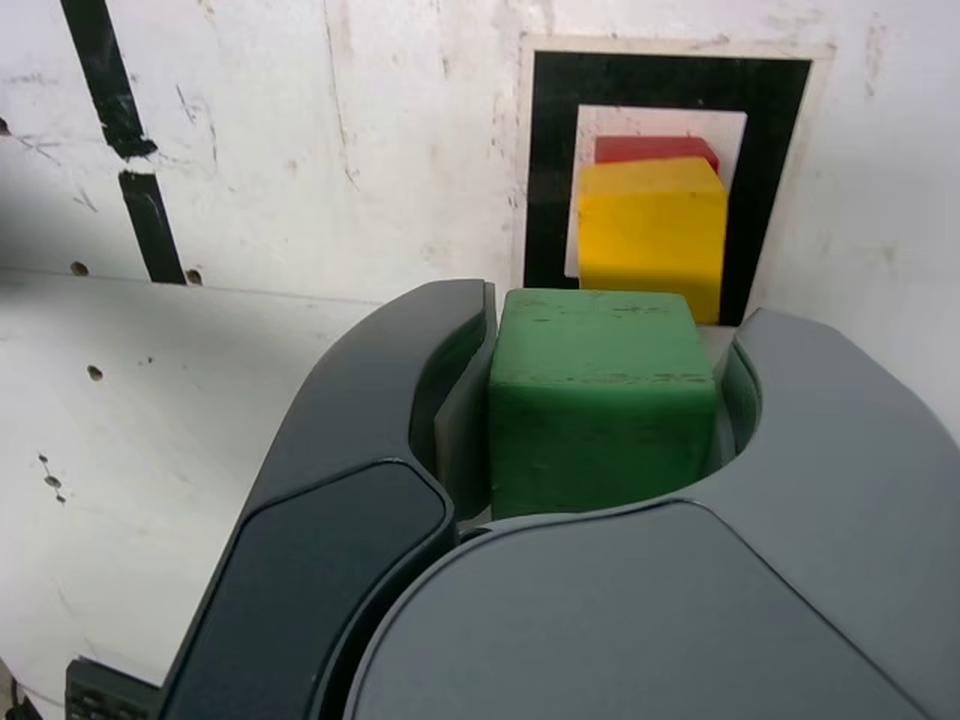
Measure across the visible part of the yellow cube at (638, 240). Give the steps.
True size ≈ 3.9 cm
Opposite edges: (578, 240), (723, 240)
Apparent size = 723 - 578 = 145 px
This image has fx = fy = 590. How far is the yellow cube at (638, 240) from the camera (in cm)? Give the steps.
Depth = focal length × true size / apparent size = 590 × 3.9 / 145 = 15.9 cm
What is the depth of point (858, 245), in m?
0.23
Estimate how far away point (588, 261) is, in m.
0.17
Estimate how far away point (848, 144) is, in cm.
21.4
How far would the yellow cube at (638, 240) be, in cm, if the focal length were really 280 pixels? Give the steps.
Depth = focal length × true size / apparent size = 280 × 3.9 / 145 = 7.5 cm
